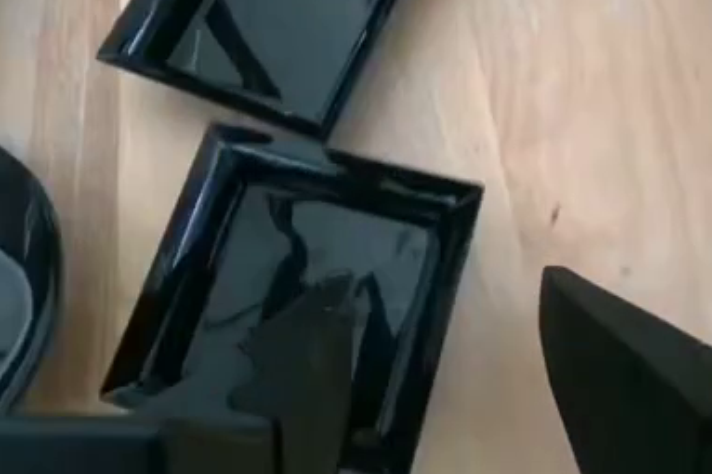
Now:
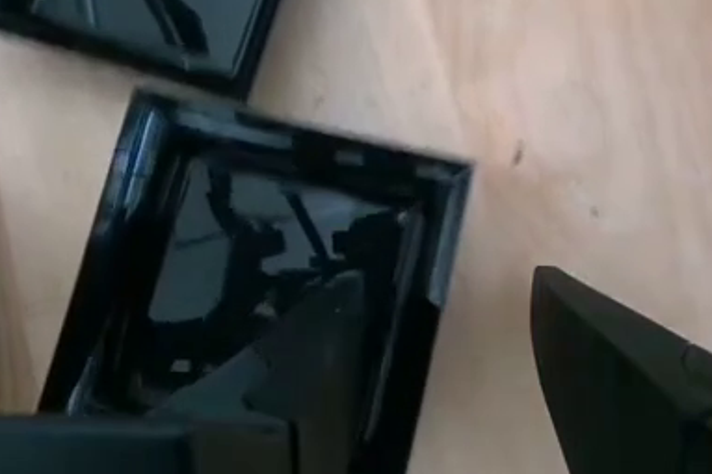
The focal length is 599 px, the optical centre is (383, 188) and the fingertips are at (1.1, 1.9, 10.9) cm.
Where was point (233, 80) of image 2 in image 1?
[319, 127]
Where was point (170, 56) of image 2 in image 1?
[273, 105]
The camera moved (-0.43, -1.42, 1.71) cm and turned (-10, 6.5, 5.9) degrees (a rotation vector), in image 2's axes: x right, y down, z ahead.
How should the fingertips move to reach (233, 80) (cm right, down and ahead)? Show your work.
Same point in image 1: (319, 127)
Lens distortion: small
With the camera's turn undone = (319, 127) rotated by (10, -6.5, -5.9) degrees = (234, 27)
Parallax in y = 27 − 80 = -53 px
Pixels from centre = 27 − 188 = -161 px
Depth = (focal length × move down − pixels from centre × move ahead) ÷ parallax = (599 × (-1.42) − (-161) × 1.71) ÷ (-53) = (-850.58 − (-275.31)) ÷ (-53) = -575.27 ÷ (-53) = 10.9 cm
Right of the camera = (x − centre x) × depth ÷ focal length = (233 − 383) × 10.9 ÷ 599 = -2.7 cm
Down from the camera = (y − centre y) × depth ÷ focal length = (80 − 188) × 10.9 ÷ 599 = -2.0 cm
Offset = (right, down, depth) − fingertips = (-2.7, -2.0, 10.9) − (1.1, 1.9, 10.9) = (-3.8, -3.9, 0.0) cm
Would closing now pinch that exact spot? no
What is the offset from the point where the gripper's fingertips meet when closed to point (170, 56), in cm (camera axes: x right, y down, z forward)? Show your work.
Same point in image 1: (273, 105)
Lens distortion: small
With the camera's turn undone = (273, 105) rotated by (10, -6.5, -5.9) degrees = (181, 7)
Parallax in y = 7 − 56 = -49 px
Pixels from centre = 7 − 188 = -181 px
Depth = (focal length × move down − pixels from centre × move ahead) ÷ parallax = (599 × (-1.42) − (-181) × 1.71) ÷ (-49) = (-850.58 − (-309.51)) ÷ (-49) = -541.07 ÷ (-49) = 11.0 cm
Right of the camera = (x − centre x) × depth ÷ focal length = (170 − 383) × 11.0 ÷ 599 = -3.9 cm
Down from the camera = (y − centre y) × depth ÷ focal length = (56 − 188) × 11.0 ÷ 599 = -2.4 cm
Offset = (right, down, depth) − fingertips = (-3.9, -2.4, 11.0) − (1.1, 1.9, 10.9) = (-5.0, -4.3, 0.1) cm
Would closing now pinch that exact spot? no
